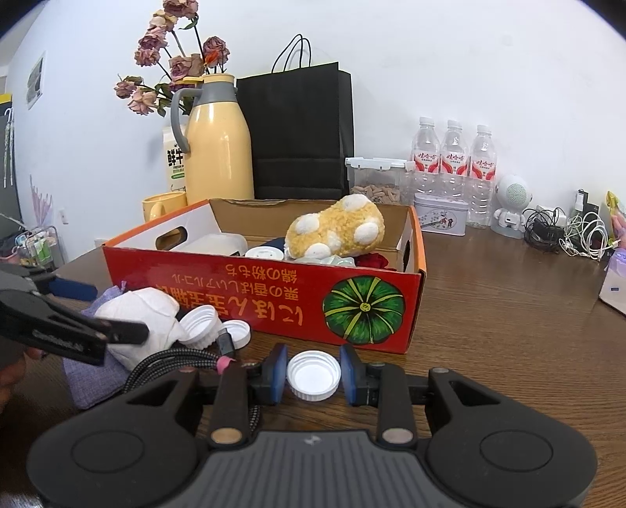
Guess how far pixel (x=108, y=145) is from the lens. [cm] 85.6 cm.
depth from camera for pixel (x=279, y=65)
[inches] 22.4 in.
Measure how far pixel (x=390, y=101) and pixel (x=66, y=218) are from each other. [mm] 1686 mm.
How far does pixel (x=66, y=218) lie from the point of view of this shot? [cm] 117.2 cm.
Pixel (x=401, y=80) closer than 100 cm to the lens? Yep.
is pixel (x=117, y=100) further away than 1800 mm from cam Nope.
